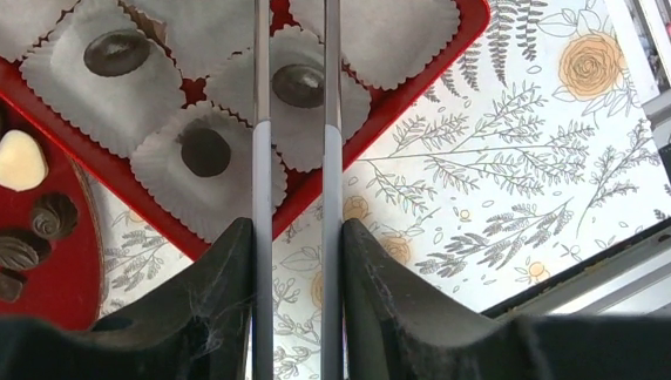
Operator: Need depth of the surface at (x=657, y=92) from the camera.
Robot: About 35.8 centimetres
Operator: Which one is farther, camera-wise: the surface at (x=619, y=292) or the surface at (x=278, y=52)?
Robot: The surface at (x=619, y=292)
Operator: Estimate how far from the lens the surface at (x=252, y=252) is.
Robot: About 12.3 centimetres
Operator: Who's closer to the camera, the surface at (x=558, y=87) or the surface at (x=411, y=365)?
Robot: The surface at (x=411, y=365)
